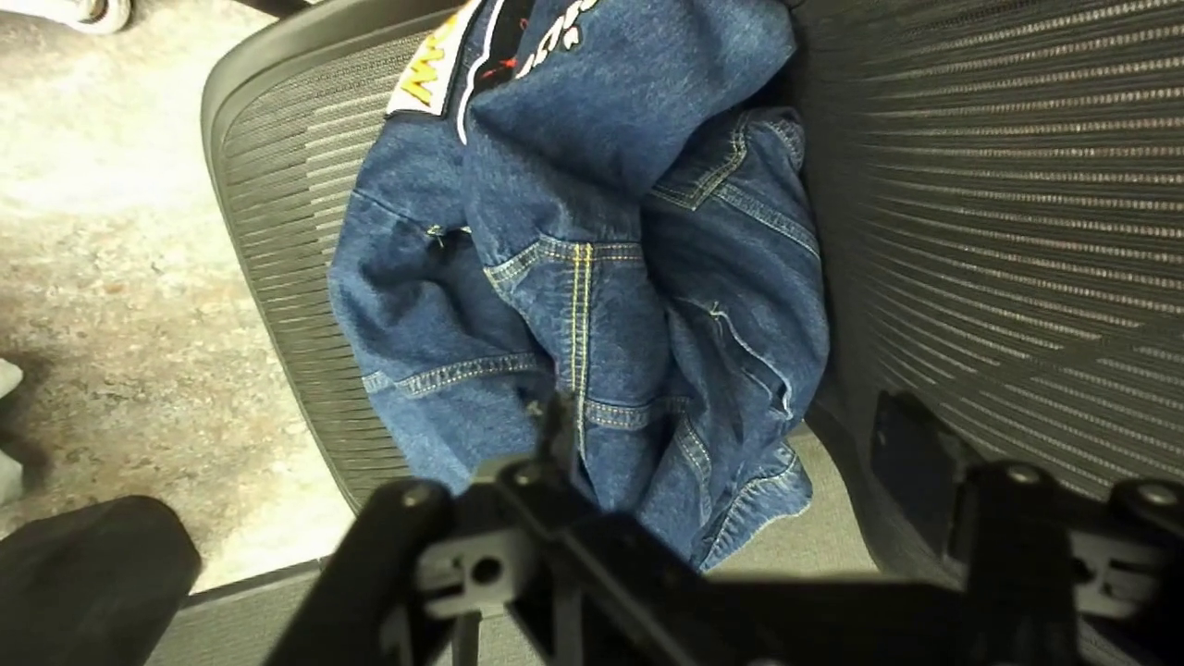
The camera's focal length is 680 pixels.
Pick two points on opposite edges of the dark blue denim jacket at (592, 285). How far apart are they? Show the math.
True size ≈ 33.9 cm
Edge pixels: (328, 285), (824, 285)
Size in the image = 824 - 328 = 496 px
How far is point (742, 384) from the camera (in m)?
0.468
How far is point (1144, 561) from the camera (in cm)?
10.9
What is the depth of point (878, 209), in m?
0.395
